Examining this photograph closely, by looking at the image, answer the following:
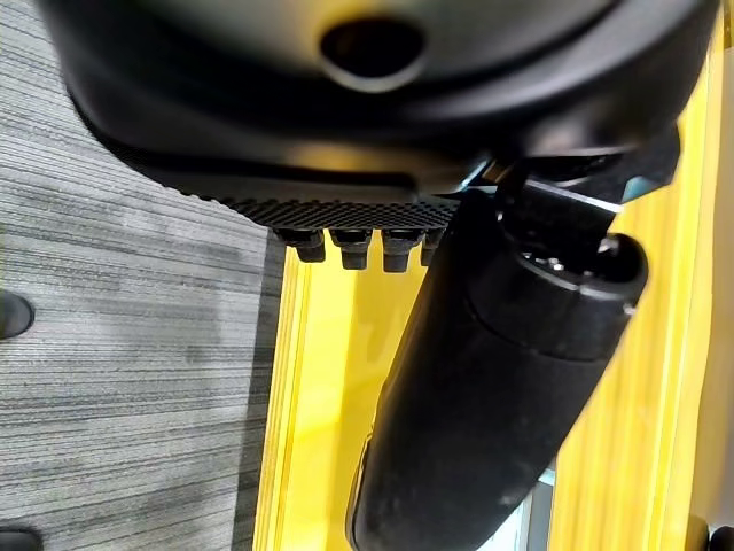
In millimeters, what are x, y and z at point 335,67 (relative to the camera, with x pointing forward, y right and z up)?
(43, -6, 28)

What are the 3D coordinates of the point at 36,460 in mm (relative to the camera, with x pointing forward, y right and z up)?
(459, -468, -225)

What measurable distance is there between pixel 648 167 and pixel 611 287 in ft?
0.068

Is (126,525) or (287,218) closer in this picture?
(287,218)

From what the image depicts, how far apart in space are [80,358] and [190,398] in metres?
0.165

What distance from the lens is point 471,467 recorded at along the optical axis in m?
0.071

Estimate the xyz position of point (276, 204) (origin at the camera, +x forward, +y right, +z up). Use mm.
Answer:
(77, -24, 20)

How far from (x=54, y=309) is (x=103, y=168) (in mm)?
206

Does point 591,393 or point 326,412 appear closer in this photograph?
point 591,393

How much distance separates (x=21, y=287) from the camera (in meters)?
0.443

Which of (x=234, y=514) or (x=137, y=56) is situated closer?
(x=137, y=56)

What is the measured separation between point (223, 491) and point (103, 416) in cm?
24.8

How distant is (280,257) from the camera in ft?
2.214

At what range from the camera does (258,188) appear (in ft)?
0.200

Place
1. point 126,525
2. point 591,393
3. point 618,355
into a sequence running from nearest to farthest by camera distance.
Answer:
point 591,393
point 618,355
point 126,525

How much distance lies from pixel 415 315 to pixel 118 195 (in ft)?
1.967

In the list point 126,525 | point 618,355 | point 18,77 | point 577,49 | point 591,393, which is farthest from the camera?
point 126,525

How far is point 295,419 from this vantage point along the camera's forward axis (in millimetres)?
477

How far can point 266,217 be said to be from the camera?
89 millimetres

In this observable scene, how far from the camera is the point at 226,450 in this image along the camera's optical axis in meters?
0.631

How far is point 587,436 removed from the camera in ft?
0.679

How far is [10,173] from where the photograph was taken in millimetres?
430
